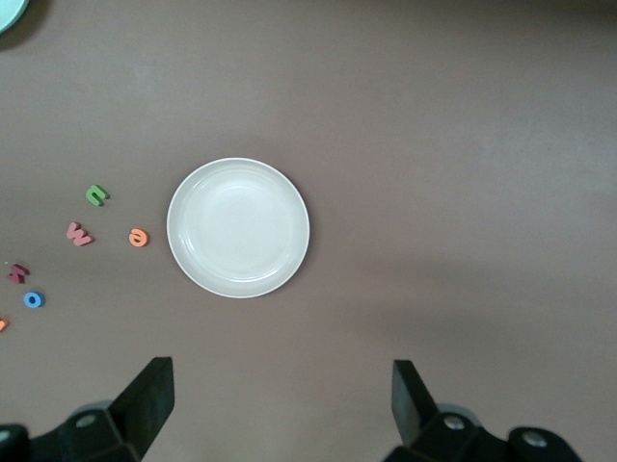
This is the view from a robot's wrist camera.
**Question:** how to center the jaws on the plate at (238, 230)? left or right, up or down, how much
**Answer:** Left: 3.5 inches / up: 0.7 inches.

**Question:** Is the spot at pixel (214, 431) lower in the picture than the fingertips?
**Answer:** Yes.

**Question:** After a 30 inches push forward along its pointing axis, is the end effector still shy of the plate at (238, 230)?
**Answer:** No.

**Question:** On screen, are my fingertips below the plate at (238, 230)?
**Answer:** Yes.

